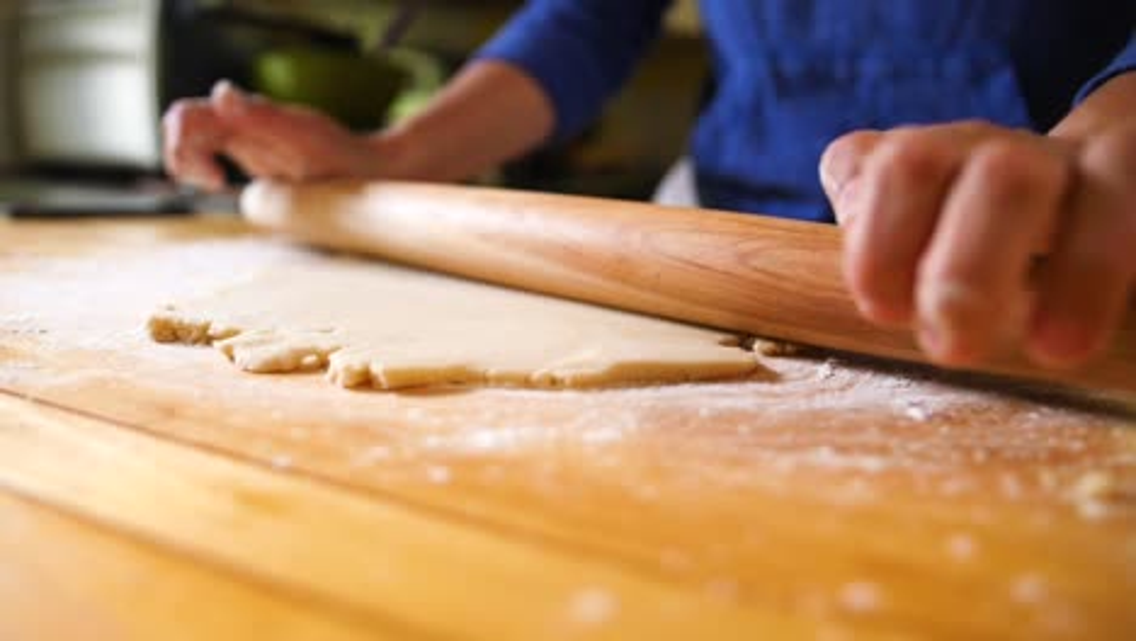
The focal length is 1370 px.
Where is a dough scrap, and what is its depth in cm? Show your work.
Pixel: (435, 331)
Edge pixels: (158, 312), (756, 360)
Span in pixels = sqrt((756 - 158)**2 + (360 - 312)**2) = 600 px
Actual span ~ 24.0 cm
Distance = focal length * actual span / span in pixels = 1370 * 24.0 / 600 = 54.8 cm
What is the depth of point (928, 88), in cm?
71.3
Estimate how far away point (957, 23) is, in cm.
69.4
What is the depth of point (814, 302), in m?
0.526
